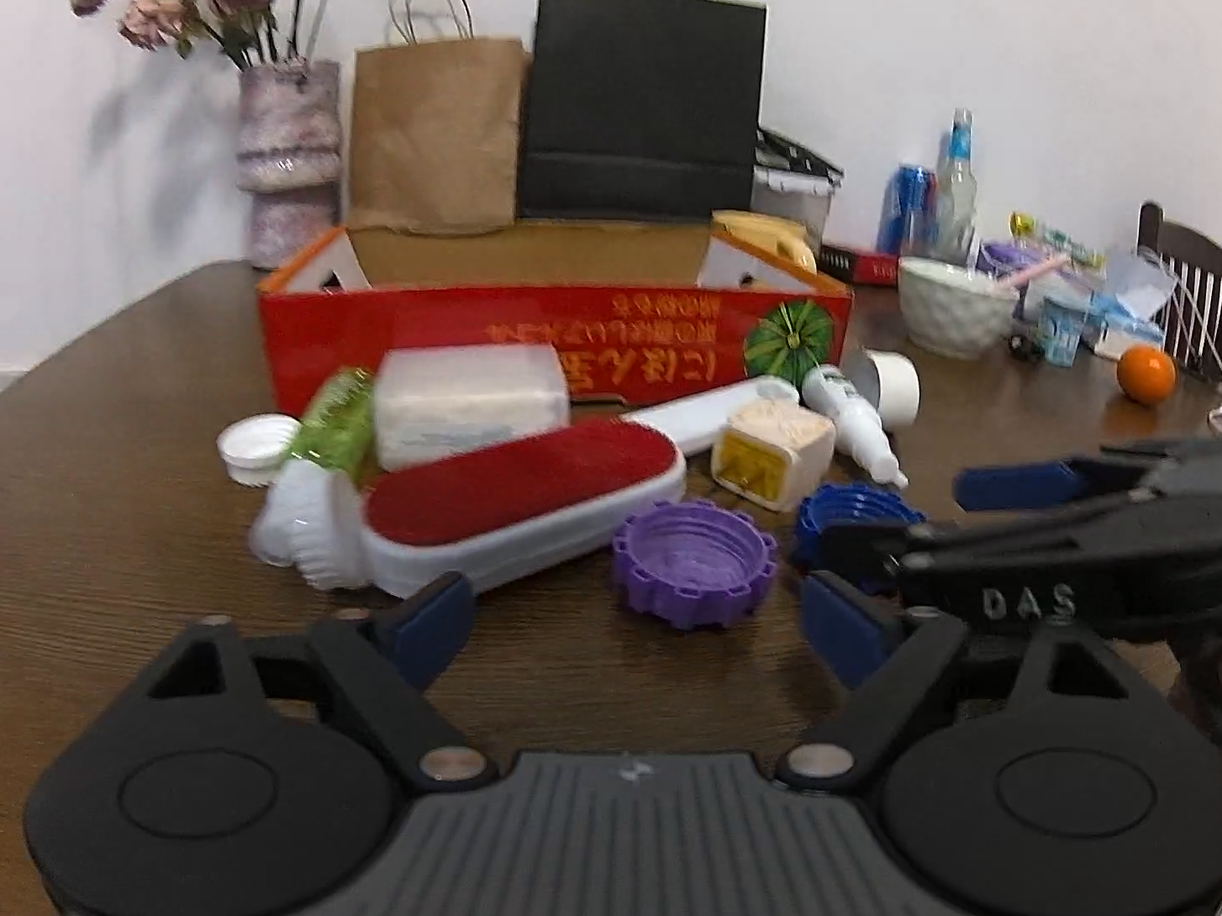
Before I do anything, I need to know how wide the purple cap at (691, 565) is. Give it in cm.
5.3
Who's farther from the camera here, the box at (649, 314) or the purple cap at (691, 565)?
box
